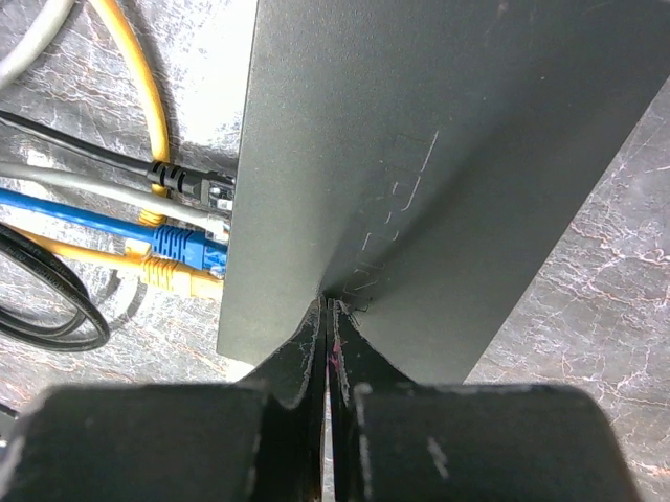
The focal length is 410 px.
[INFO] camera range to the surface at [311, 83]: 110 mm
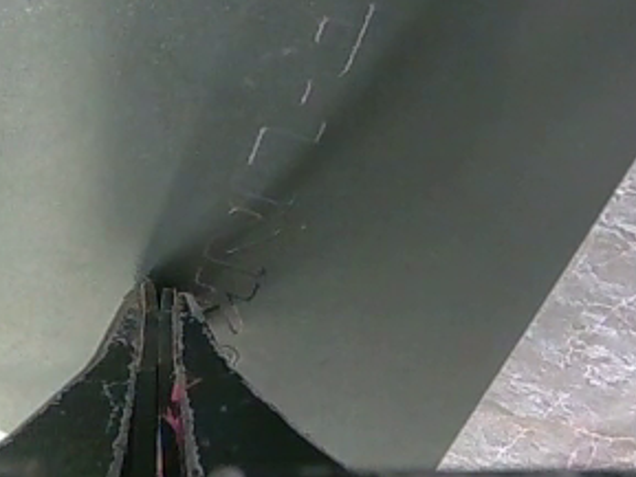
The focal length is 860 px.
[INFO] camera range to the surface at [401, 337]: 153 mm
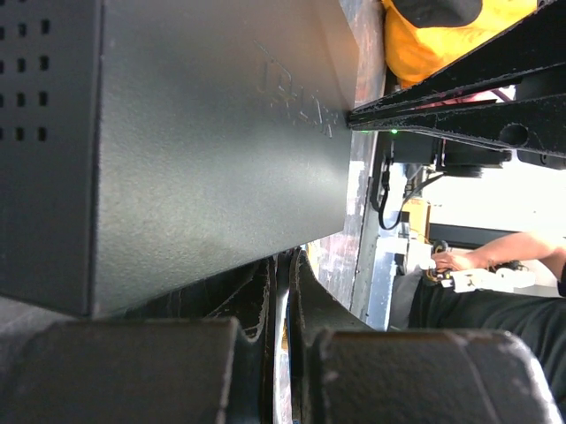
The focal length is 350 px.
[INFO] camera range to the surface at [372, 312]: 549 mm
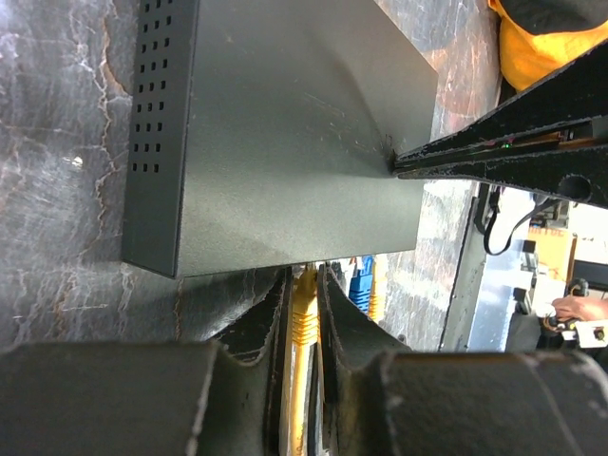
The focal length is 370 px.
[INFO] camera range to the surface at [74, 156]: 88 mm
